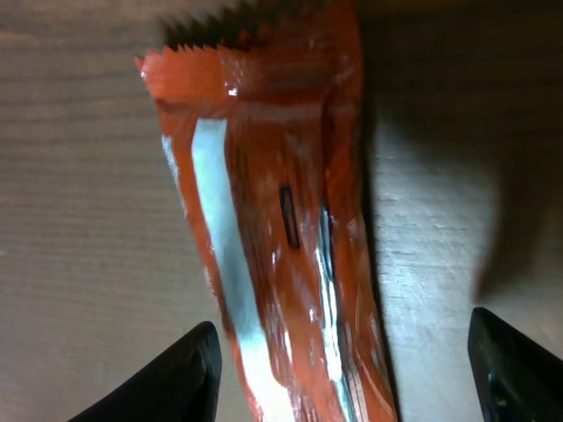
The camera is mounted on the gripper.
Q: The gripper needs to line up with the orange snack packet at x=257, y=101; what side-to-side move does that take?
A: left 0.016 m
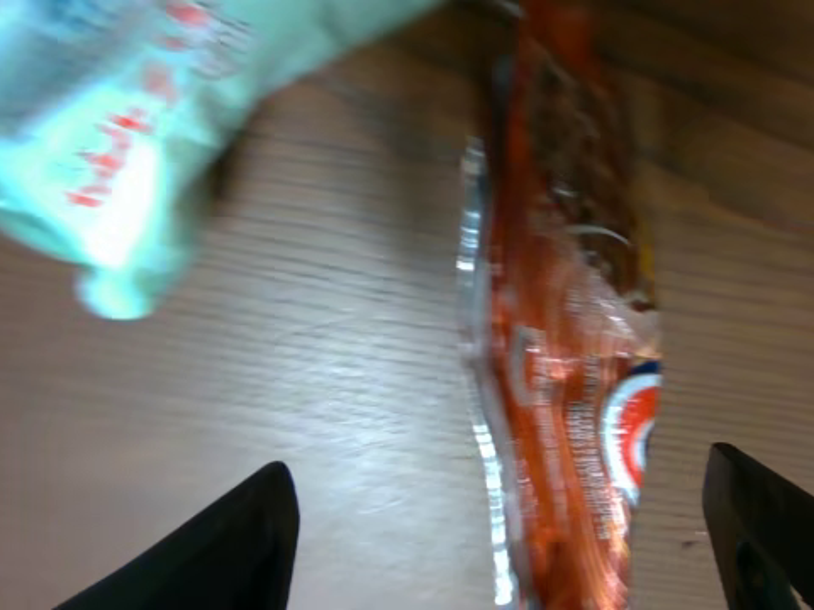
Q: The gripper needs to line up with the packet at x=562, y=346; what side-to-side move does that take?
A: right 0.015 m
